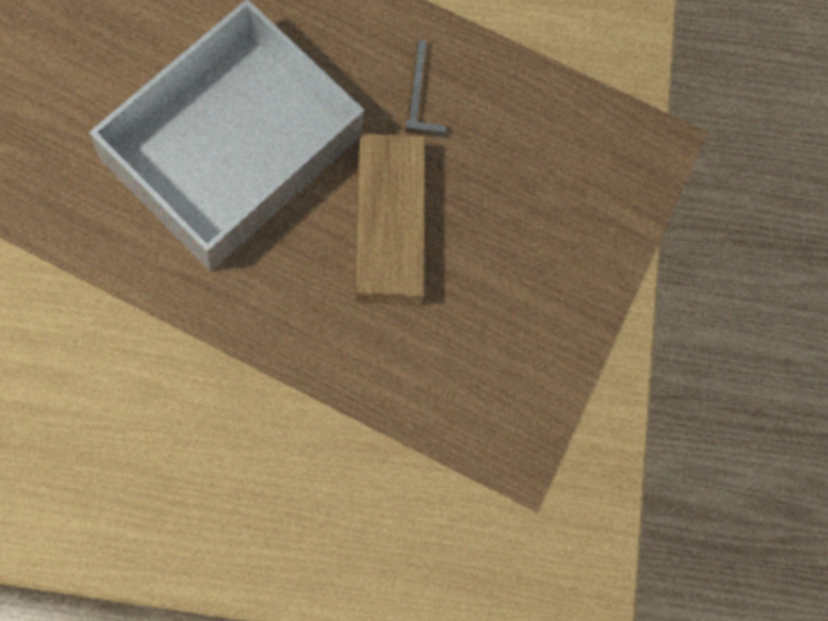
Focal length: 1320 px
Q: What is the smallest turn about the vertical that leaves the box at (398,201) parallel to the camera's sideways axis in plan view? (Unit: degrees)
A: 89
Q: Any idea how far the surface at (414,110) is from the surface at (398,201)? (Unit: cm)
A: 7.2
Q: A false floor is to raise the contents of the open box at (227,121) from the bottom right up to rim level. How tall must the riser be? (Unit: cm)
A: 4.1
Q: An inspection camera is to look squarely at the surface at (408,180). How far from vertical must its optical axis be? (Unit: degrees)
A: 0
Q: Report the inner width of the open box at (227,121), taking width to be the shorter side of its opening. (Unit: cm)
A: 10.0
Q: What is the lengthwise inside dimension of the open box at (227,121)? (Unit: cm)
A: 12.7
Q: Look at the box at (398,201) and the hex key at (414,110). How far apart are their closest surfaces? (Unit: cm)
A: 0.9
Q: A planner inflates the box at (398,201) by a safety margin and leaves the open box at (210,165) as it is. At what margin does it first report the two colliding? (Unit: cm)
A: 0.4
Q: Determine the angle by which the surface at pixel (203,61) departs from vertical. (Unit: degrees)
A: 1
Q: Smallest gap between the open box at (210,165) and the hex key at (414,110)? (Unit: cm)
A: 2.9
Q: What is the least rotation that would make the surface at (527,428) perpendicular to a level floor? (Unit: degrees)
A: 90
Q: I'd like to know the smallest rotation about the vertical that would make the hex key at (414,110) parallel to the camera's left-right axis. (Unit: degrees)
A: 84
